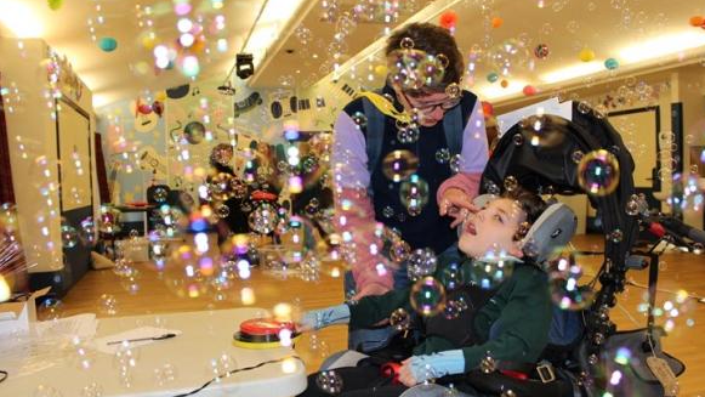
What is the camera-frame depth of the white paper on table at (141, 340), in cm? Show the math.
Opposite edges: (96, 350), (179, 329)
Real size across the line of sight ~ 19.5 cm
Size in pixels = sqrt((179 - 96)**2 + (350 - 329)**2) = 86 px
Focal length ~ 620 px
Depth = focal length * real size / size in pixels = 620 * 19.5 / 86 = 140.6 cm
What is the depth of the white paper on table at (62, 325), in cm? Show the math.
Opposite edges: (34, 325), (97, 325)
Real size across the line of sight ~ 15.2 cm
Size in pixels = 97 - 34 = 63 px
Depth = focal length * real size / size in pixels = 620 * 15.2 / 63 = 149.6 cm
